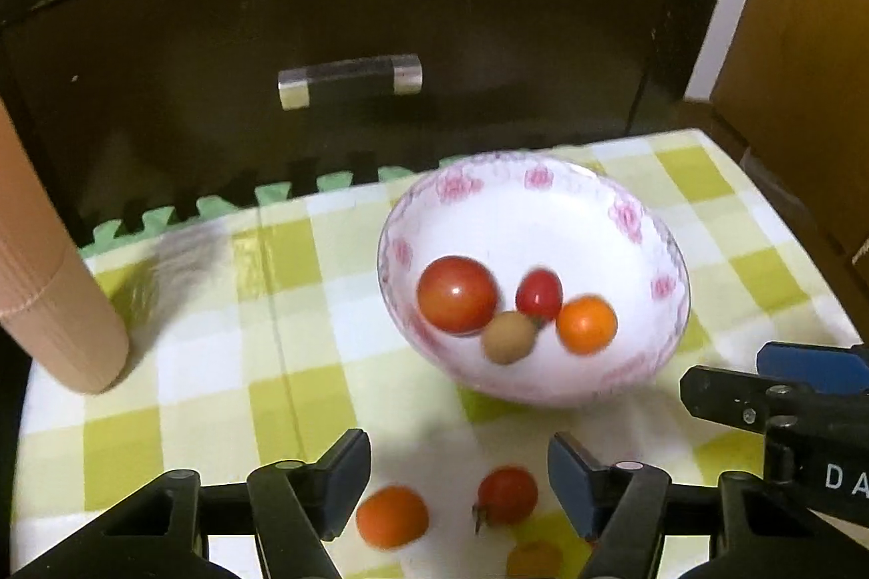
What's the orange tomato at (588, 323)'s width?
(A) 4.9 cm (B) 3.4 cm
(B)
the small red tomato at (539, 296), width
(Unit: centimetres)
2.5 cm
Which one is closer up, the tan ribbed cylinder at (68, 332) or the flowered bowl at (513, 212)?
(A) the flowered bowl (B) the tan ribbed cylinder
(B)
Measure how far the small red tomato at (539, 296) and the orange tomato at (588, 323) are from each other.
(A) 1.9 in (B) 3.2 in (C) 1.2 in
(C)
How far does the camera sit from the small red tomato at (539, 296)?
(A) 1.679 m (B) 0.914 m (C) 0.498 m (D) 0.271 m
(D)
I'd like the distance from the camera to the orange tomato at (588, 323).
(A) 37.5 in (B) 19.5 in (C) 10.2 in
(C)
